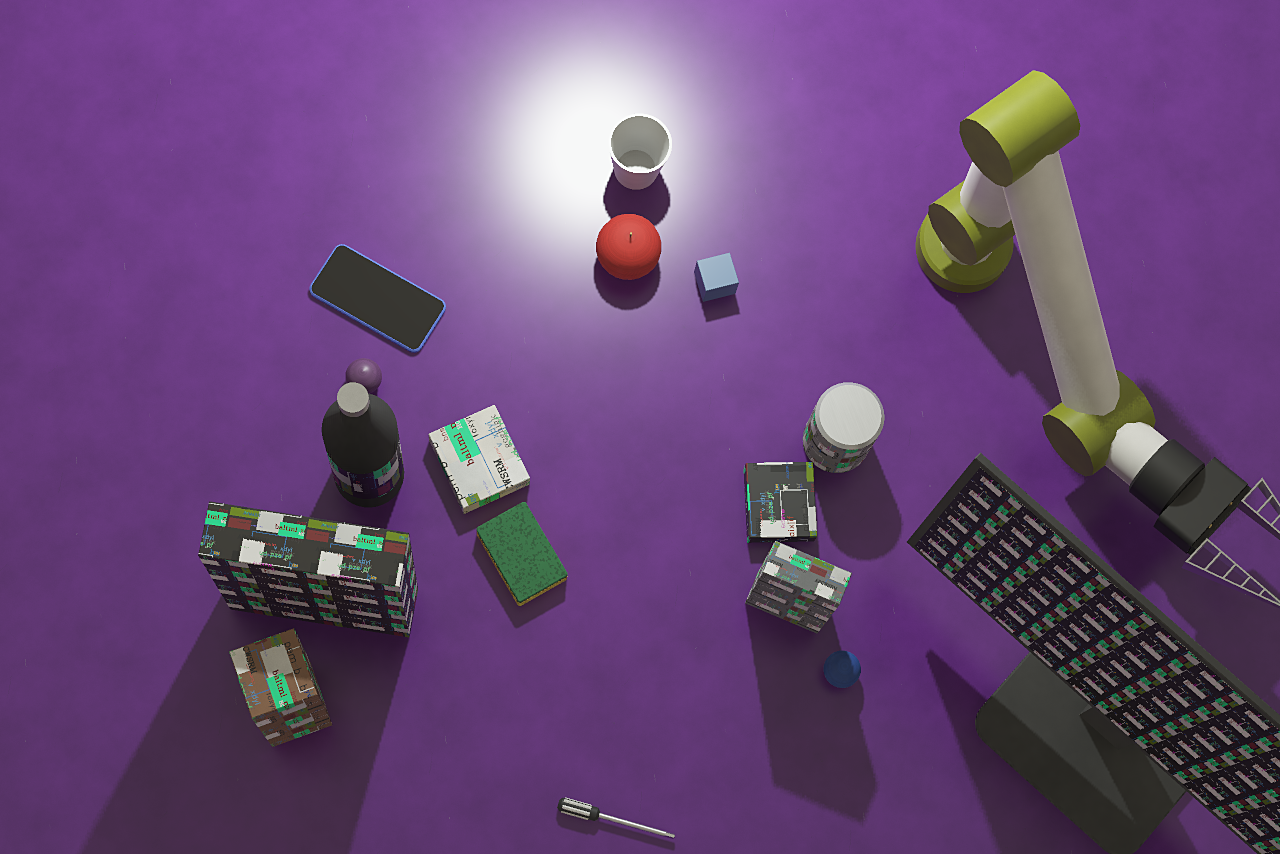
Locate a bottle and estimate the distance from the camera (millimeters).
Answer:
(363, 447), 2271 millimeters

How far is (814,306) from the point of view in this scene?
8.411ft

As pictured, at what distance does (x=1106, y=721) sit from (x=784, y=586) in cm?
37.9

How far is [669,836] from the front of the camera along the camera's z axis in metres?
2.390

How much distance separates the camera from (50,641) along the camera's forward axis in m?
2.413

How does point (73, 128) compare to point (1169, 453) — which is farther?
point (73, 128)

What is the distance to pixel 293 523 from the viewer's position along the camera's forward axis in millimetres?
2179

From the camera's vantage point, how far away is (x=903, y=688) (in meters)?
2.456

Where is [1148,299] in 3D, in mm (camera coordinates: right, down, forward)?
(576, -144, 2591)

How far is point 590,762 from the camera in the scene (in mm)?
2415

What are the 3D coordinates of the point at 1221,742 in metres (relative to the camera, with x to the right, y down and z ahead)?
(0.547, 0.297, 2.152)

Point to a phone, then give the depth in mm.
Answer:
(377, 298), 2526 mm

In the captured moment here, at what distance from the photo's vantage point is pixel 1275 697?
247.9cm

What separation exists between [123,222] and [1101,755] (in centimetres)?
121.6

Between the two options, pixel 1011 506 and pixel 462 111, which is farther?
pixel 462 111

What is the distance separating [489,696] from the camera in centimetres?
242.6

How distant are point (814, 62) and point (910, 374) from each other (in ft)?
1.270

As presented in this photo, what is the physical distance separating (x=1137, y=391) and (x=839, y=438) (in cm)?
31.9

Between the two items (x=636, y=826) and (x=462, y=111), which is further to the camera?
(x=462, y=111)
